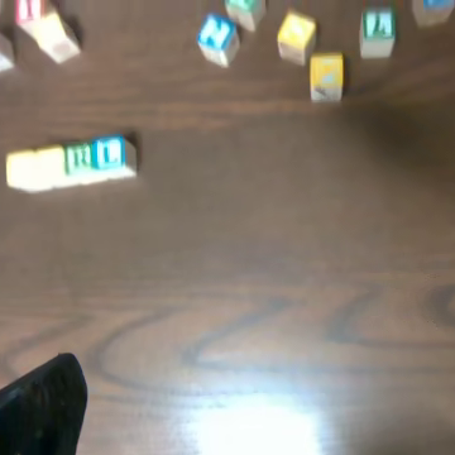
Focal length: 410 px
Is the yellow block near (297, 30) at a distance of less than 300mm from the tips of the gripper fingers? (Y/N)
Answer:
N
